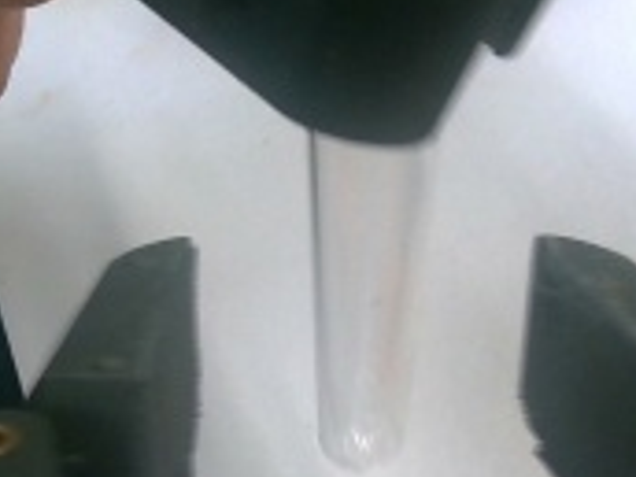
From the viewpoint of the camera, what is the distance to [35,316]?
24.7 centimetres

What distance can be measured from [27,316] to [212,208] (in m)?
0.067

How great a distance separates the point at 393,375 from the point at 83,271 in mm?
106

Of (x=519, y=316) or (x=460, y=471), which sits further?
(x=519, y=316)

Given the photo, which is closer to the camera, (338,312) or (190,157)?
(338,312)

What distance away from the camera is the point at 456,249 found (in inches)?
9.44

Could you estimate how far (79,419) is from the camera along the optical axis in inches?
2.93

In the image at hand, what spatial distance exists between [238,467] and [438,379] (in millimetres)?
58

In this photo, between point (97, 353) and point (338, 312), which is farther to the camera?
point (338, 312)

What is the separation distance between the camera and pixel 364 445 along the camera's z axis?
0.670 ft

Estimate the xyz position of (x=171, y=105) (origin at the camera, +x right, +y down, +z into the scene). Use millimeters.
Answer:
(-53, -48, 298)

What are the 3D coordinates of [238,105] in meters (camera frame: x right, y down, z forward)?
(-0.029, -0.047, 0.293)

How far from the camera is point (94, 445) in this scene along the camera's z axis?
0.245 feet

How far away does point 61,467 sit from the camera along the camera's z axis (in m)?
0.068

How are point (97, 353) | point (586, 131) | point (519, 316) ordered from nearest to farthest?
point (97, 353), point (519, 316), point (586, 131)

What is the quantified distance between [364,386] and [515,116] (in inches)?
4.34

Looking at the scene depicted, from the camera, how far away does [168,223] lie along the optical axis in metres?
0.262

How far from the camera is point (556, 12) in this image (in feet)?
0.982

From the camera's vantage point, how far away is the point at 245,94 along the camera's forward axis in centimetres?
29.6

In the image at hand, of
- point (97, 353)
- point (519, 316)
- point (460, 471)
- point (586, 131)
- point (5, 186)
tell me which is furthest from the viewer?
point (5, 186)

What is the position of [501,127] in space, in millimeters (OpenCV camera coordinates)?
(60, -36, 268)

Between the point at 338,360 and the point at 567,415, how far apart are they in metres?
0.133

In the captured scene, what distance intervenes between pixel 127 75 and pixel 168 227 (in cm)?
8.1
